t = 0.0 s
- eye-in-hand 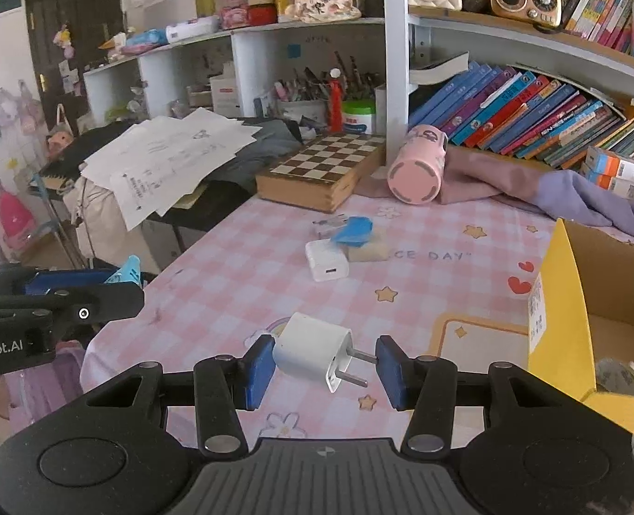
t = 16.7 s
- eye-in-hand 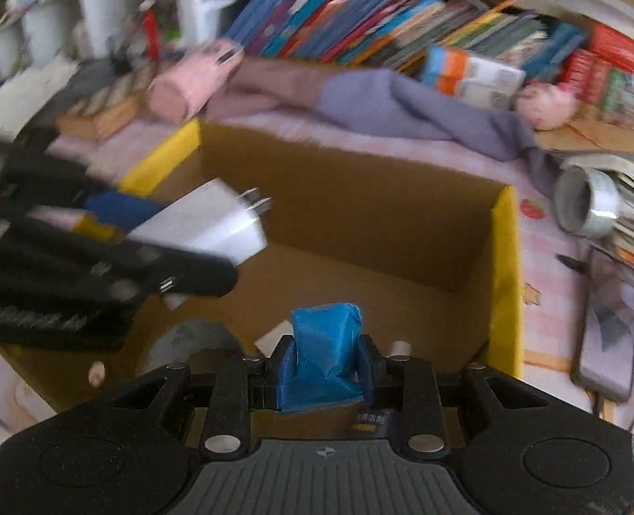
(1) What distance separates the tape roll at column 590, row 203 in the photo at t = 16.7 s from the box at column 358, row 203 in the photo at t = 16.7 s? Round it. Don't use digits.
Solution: twenty-nine centimetres
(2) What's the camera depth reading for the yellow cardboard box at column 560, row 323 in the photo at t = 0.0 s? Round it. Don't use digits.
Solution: twenty-four centimetres
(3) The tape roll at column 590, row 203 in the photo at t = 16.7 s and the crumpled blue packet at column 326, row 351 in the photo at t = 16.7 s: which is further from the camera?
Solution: the tape roll
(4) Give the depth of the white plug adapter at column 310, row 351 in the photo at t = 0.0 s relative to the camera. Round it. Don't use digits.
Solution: thirteen centimetres
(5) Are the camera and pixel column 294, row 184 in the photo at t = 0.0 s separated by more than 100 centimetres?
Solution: no
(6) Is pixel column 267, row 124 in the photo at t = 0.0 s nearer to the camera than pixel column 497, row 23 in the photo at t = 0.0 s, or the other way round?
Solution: pixel column 497, row 23 in the photo at t = 0.0 s
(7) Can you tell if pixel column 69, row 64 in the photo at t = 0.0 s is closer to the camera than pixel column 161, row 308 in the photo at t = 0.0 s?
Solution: no
